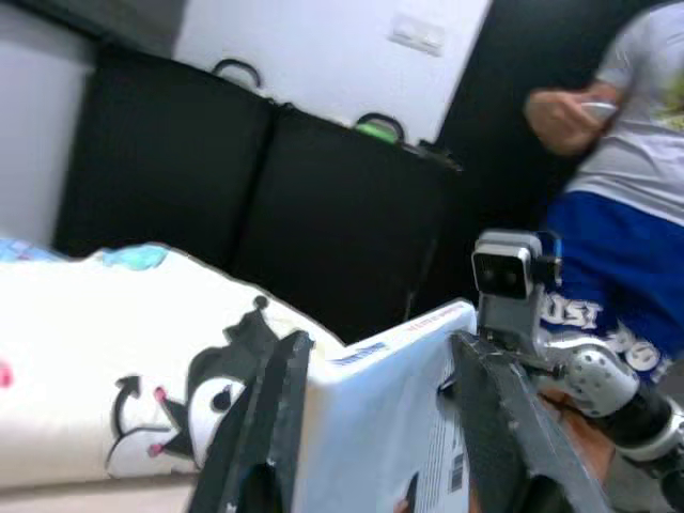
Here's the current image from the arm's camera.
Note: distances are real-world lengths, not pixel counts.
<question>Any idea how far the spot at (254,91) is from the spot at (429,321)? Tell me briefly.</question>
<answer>Somewhere around 0.983 m.</answer>
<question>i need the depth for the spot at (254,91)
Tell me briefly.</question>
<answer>That's 1.068 m.</answer>
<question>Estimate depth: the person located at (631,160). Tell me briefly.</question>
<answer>0.889 m, roughly.</answer>
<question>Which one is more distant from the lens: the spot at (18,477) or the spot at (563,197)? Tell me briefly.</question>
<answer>That would be the spot at (563,197).</answer>
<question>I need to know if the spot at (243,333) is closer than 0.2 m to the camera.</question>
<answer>no</answer>
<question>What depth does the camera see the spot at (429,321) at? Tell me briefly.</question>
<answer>Looks like 0.231 m.</answer>
